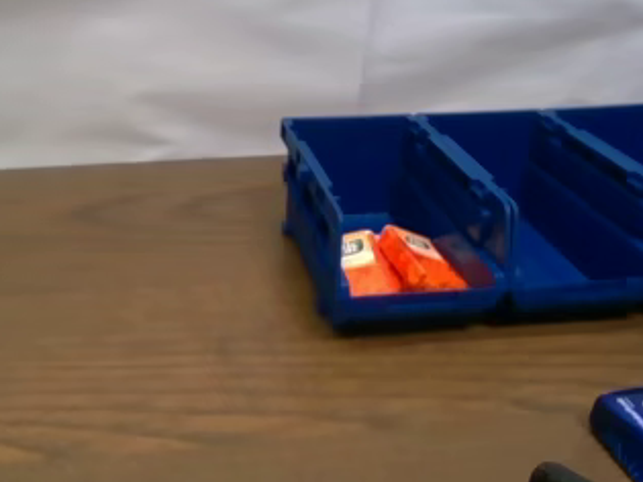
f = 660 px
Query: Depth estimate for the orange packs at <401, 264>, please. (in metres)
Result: The camera is separated from the orange packs at <401, 264> by 0.408 m.
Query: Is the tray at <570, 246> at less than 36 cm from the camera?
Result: No.
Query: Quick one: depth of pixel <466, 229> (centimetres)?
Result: The camera is separated from pixel <466, 229> by 41.7 cm.
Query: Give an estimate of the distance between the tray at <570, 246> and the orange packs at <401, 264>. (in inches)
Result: The estimated distance from the orange packs at <401, 264> to the tray at <570, 246> is 5.7 in.
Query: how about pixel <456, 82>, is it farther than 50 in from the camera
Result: No.
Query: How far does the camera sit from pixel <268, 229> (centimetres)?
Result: From the viewpoint of this photo, pixel <268, 229> is 51.3 cm away.
